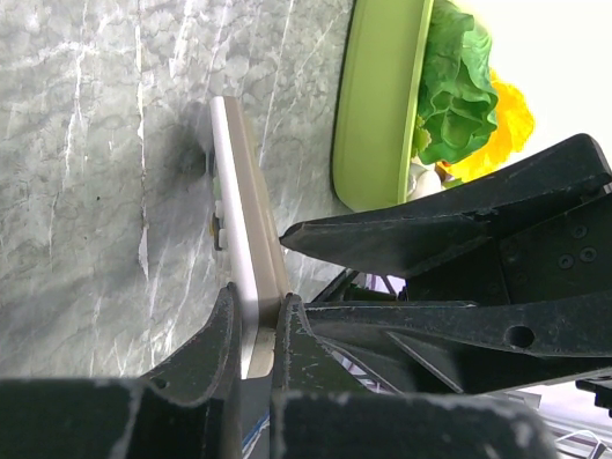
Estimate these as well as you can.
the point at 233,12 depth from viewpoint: 253 mm
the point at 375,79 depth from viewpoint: 423 mm
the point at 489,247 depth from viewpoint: 196 mm
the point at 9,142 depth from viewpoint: 140 mm
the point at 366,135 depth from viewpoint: 427 mm
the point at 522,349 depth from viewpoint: 146 mm
